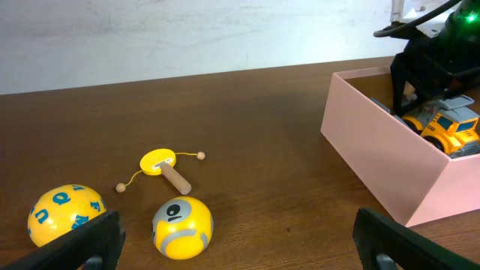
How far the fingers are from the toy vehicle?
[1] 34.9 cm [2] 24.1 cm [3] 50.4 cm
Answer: [1] 34.9 cm
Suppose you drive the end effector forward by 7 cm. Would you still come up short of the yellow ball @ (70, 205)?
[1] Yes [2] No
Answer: [1] Yes
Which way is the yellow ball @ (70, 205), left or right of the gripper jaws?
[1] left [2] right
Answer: [1] left
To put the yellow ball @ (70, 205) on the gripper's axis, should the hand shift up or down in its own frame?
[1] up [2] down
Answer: [2] down
